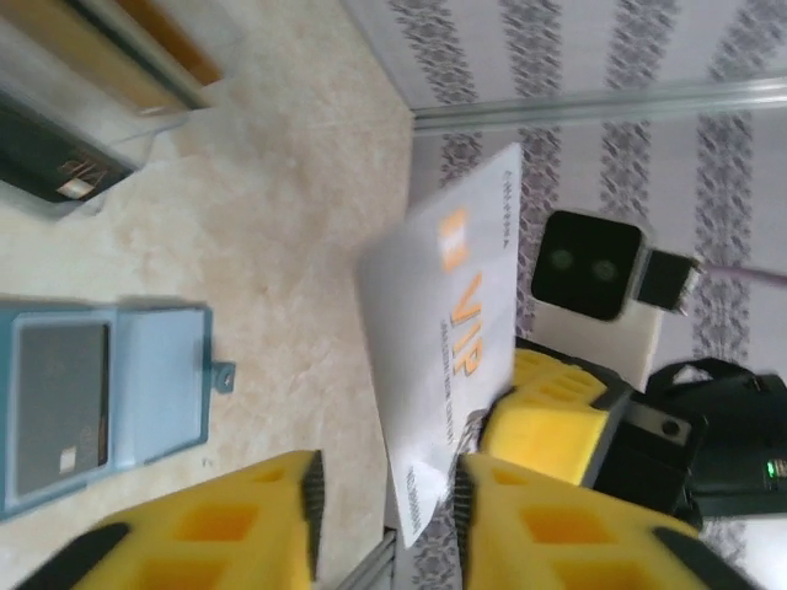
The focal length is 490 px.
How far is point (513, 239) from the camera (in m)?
0.111
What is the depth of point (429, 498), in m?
0.116
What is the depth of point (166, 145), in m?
0.328
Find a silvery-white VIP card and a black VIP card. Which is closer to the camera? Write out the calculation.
Silvery-white VIP card: pixel (438, 279), depth ≈ 8.9 cm
Black VIP card: pixel (64, 359), depth ≈ 25.7 cm
Comparison: 8.9 < 25.7
Closer: silvery-white VIP card
